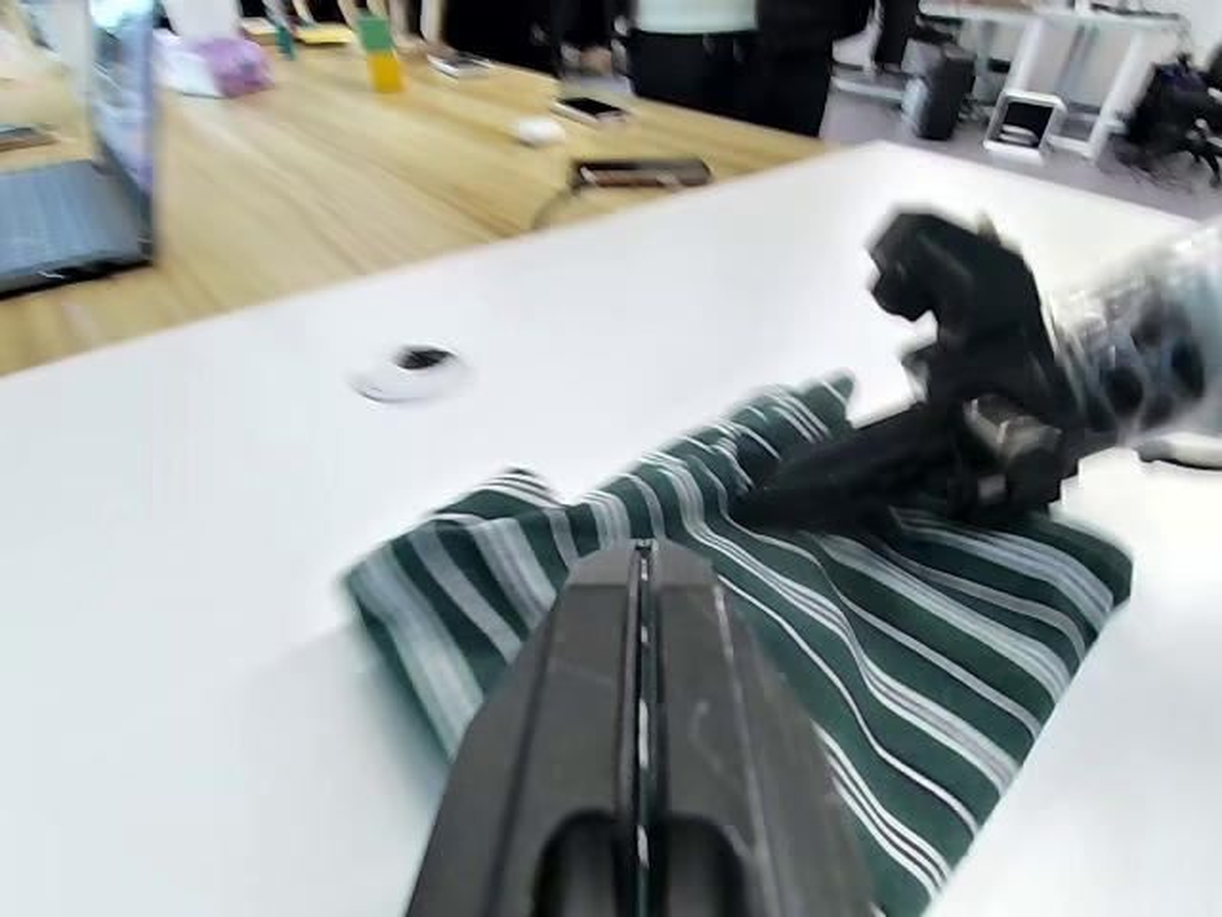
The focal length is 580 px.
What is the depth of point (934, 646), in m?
0.187
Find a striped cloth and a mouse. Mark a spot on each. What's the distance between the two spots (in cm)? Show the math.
Striped cloth: at (927, 639), depth ~ 18.9 cm
Mouse: at (422, 371), depth ~ 29.9 cm
Difference across the image ~ 23.1 cm
Depth difference = 29.9 - 18.9 = 11.0 cm
Straight-line distance = sqrt(difference across the image**2 + depth difference**2) = sqrt(23.1**2 + 11.0**2) = 25.6 cm
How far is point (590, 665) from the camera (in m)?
0.066
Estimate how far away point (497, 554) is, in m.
0.185
